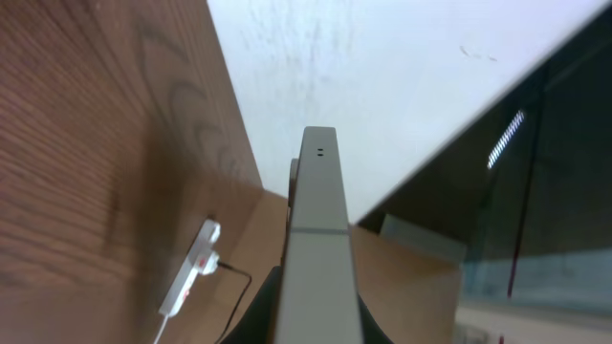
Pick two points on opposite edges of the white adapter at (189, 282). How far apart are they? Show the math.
True size ≈ 20.7 cm
Edge pixels: (173, 315), (219, 226)
Size in the image = √((219 − 173)² + (315 − 226)²) = 100 px
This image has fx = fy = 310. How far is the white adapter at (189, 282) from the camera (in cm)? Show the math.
Depth = focal length × true size ÷ size in the image = 310 × 20.7 ÷ 100 = 64.2 cm
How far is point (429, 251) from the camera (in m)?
1.08
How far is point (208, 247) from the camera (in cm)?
67.5
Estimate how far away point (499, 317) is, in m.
2.14
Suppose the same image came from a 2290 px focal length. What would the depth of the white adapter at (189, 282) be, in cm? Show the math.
Depth = focal length × true size ÷ size in the image = 2290 × 20.7 ÷ 100 = 474.0 cm
